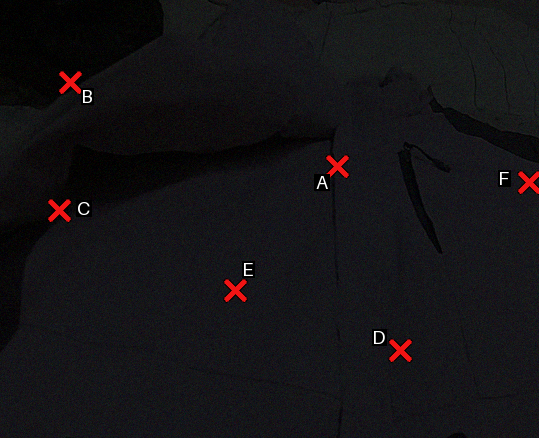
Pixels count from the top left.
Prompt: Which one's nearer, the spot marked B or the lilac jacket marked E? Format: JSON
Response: {"estimate": "lilac jacket marked E"}

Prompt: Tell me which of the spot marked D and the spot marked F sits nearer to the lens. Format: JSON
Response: {"estimate": "spot marked D"}

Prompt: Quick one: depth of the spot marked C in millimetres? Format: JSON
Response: {"estimate_mm": 299}

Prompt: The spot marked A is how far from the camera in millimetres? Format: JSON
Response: {"estimate_mm": 359}

